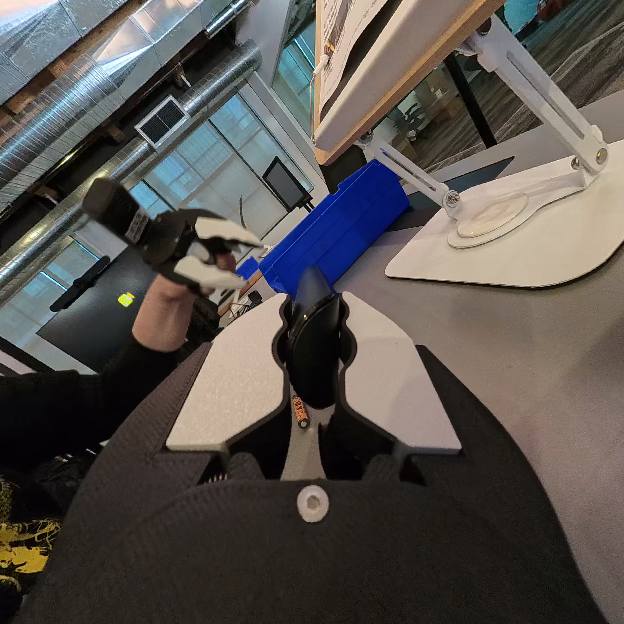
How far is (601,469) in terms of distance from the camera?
10.3 centimetres

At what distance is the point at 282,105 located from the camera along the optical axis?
4.537m

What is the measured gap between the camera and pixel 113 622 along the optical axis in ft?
0.120

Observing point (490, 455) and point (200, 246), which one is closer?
point (490, 455)

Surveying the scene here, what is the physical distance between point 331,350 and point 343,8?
0.333 metres

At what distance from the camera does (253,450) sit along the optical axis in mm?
68

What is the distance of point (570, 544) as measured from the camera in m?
0.095

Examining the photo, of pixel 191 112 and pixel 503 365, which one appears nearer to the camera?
pixel 503 365

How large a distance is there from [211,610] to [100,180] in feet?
1.147

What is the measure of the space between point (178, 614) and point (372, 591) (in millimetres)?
28

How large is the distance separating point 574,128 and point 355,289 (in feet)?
0.858

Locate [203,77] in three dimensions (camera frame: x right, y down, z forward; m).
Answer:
(-1.613, -3.471, 4.070)

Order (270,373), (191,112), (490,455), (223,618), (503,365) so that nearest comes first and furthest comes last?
(223,618) → (490,455) → (270,373) → (503,365) → (191,112)

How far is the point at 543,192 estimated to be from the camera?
23.8cm

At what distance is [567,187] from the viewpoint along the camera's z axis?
22.1 centimetres

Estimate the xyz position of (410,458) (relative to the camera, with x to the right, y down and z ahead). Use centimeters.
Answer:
(2.3, 3.4, 6.1)

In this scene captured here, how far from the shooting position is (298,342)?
0.315 feet

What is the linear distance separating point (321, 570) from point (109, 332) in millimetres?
4251

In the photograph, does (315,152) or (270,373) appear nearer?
(270,373)

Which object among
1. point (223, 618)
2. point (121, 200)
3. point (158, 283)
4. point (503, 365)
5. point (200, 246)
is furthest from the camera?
point (158, 283)

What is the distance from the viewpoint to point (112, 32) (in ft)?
8.169

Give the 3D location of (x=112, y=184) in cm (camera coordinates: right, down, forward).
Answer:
(-19.8, -12.6, 27.2)

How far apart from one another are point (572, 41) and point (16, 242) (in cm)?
719.9
